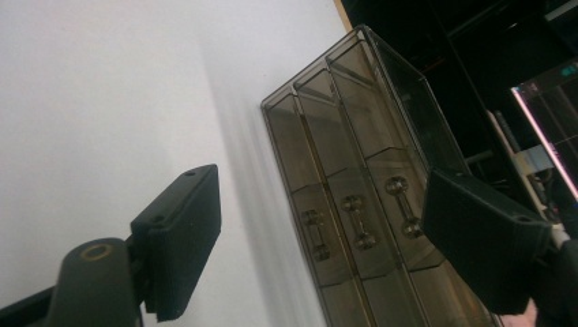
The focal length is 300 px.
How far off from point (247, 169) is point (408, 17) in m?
1.949

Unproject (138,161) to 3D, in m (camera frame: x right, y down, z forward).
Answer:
(-0.079, -0.002, 0.155)

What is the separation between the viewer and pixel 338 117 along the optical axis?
202 mm

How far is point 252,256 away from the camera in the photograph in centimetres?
18.4

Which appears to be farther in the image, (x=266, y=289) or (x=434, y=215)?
(x=266, y=289)

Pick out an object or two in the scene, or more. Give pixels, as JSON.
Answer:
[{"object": "smoky transparent drawer box", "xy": [355, 184]}]

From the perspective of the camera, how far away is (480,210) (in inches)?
2.86

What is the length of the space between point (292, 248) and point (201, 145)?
0.314ft

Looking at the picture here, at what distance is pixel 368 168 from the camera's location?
0.186 meters

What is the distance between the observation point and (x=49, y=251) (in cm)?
11.6

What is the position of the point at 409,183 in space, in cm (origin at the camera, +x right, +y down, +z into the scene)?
(7.0, 1.1, 16.9)

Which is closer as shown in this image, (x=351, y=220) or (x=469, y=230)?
(x=469, y=230)

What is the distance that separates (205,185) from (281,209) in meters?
0.136

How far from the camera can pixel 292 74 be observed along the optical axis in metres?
0.311

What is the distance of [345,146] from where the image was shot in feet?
0.648

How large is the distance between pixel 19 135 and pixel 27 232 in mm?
42

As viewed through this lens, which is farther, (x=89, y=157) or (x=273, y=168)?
(x=273, y=168)

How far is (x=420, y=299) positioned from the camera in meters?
0.166
